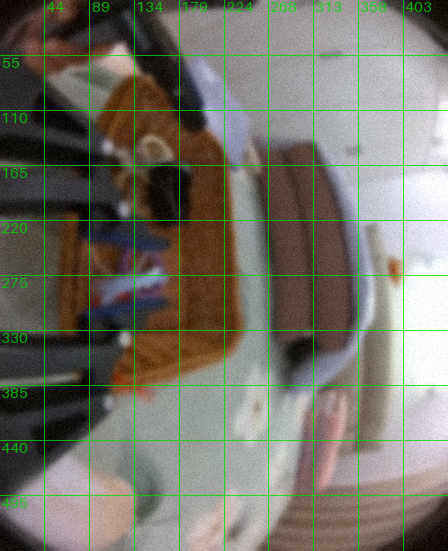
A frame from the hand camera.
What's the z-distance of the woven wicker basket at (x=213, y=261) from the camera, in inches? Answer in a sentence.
The woven wicker basket at (x=213, y=261) sits about 9.8 inches away.
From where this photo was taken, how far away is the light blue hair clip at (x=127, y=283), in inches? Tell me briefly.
Estimated at 6.0 inches.
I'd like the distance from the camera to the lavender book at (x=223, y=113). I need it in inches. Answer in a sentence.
It's 14.3 inches away.
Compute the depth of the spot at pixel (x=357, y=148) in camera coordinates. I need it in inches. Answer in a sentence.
It's roughly 47.2 inches from the lens.
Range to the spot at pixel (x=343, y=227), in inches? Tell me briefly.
Close to 19.7 inches.
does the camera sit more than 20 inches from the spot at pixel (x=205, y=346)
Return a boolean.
False
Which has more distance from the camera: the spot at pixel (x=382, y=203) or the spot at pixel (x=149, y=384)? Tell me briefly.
The spot at pixel (x=382, y=203), by depth.
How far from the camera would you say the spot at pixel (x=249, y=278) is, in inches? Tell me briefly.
Somewhere near 17.2 inches.
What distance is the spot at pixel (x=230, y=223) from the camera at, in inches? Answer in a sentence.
Its depth is about 10.0 inches.
